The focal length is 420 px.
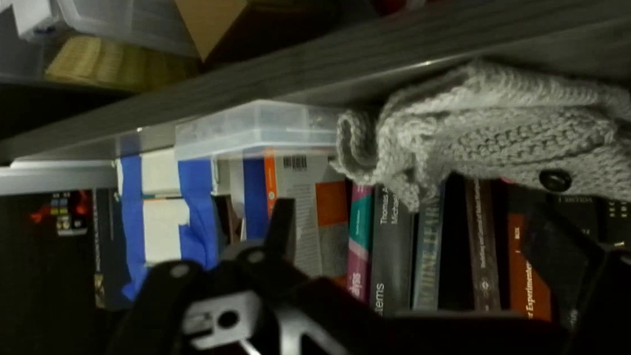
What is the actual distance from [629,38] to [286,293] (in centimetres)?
15.4

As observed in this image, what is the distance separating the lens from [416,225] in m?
0.355

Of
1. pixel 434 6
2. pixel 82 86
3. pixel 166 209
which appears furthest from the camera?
pixel 82 86

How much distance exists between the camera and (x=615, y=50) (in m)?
0.162

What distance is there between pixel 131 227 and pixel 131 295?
81mm

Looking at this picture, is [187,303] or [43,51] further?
[43,51]

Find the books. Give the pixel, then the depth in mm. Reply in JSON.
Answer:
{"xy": [386, 258], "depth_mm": 362}

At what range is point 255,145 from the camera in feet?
0.715

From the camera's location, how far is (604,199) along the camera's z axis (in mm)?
281

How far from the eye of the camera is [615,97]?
227 millimetres

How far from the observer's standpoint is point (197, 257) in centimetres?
39.9

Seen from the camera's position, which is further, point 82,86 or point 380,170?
point 82,86

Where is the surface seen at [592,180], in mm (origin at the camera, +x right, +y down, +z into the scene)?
(163, 2, 237)

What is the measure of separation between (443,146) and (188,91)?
0.158 meters

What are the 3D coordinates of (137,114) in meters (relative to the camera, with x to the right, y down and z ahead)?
(-0.124, -0.044, 0.297)

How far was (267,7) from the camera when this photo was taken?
0.416m

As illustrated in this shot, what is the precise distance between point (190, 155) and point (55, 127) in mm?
199

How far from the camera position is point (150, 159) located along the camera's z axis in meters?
0.449

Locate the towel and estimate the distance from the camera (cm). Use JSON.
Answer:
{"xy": [505, 131], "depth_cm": 23.5}
